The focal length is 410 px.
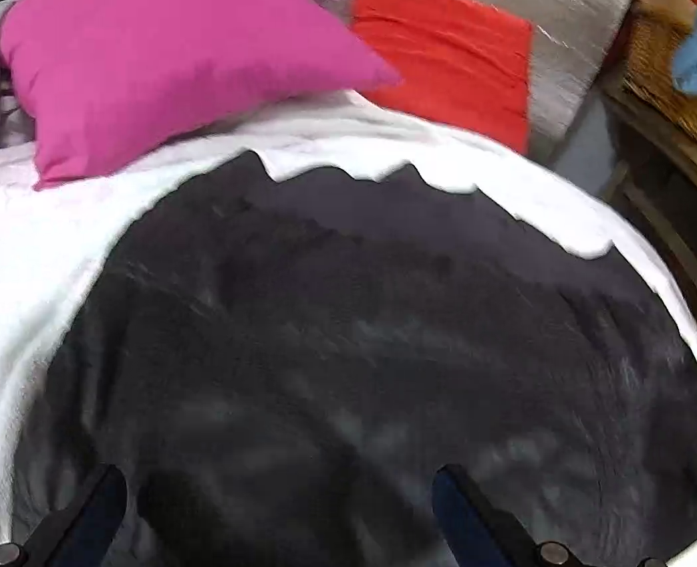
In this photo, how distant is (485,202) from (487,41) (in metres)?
0.56

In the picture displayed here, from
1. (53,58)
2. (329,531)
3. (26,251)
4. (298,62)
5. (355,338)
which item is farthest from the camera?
(298,62)

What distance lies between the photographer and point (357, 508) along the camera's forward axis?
0.14 metres

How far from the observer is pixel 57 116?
9.86 inches

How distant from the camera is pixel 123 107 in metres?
0.27

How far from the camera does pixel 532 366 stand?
0.19m

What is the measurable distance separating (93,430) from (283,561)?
8.9 centimetres

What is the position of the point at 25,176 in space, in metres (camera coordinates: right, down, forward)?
(-0.278, -0.112, 0.275)

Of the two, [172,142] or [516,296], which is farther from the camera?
[172,142]

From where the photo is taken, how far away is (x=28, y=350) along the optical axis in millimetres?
164

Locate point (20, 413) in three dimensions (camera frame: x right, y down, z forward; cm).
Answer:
(-15.2, 5.6, 13.8)

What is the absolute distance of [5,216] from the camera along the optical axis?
0.23 metres

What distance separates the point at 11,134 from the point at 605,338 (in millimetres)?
583

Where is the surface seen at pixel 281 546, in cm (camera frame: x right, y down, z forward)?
(-2.1, 9.1, 12.1)

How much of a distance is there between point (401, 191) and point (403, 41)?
1.649 feet

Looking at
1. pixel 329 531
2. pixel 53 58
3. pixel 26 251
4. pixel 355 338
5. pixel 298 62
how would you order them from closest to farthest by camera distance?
pixel 329 531 < pixel 355 338 < pixel 26 251 < pixel 53 58 < pixel 298 62

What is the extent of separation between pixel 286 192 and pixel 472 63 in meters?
0.64

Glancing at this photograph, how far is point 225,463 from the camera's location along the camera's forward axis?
13.5 centimetres

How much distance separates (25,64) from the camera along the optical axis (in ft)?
0.81

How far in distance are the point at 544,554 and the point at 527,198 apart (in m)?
0.51

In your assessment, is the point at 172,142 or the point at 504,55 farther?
the point at 504,55

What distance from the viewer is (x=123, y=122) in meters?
0.28

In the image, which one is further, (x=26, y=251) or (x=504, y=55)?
(x=504, y=55)
